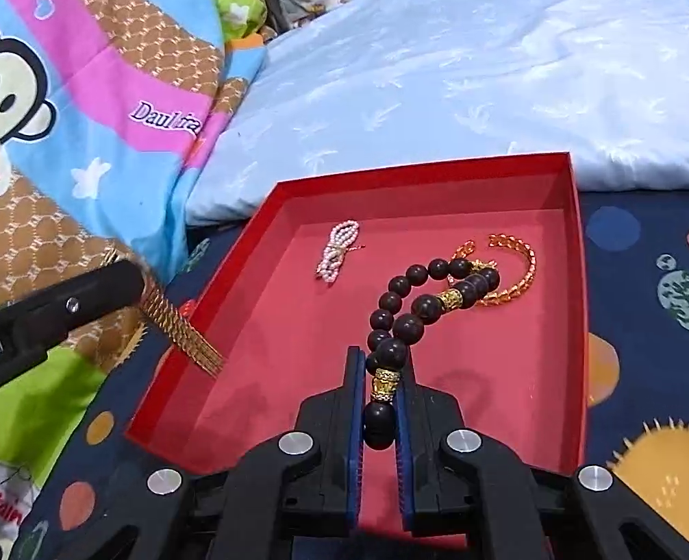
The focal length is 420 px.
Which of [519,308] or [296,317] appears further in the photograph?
[296,317]

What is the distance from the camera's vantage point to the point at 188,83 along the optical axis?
1.782 ft

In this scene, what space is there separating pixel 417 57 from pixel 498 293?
14.67 inches

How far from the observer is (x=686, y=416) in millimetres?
152

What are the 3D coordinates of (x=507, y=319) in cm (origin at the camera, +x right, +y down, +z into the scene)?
(9.7, 2.4, 23.9)

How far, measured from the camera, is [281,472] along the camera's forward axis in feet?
0.237

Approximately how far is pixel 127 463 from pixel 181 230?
25.1cm

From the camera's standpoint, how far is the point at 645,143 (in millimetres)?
240

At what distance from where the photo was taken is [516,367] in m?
0.216

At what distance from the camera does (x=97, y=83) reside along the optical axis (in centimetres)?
48.0

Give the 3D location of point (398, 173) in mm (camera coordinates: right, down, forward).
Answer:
(40, -79, 307)

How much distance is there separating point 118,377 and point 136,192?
211 mm

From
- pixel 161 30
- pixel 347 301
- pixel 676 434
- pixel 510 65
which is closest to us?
pixel 676 434

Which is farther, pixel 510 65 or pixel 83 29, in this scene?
pixel 83 29

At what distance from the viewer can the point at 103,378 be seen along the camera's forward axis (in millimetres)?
367

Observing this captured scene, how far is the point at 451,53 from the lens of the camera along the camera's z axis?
1.495ft

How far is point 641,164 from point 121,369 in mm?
463

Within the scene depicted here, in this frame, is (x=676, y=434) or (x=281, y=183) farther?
(x=281, y=183)

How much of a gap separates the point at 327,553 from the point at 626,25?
630 millimetres

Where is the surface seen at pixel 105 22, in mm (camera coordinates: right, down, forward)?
(-379, -384, 489)

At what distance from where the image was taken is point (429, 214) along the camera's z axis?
1.062 feet

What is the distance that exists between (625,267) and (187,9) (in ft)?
2.365

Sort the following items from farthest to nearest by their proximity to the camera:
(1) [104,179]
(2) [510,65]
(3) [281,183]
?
(1) [104,179], (2) [510,65], (3) [281,183]
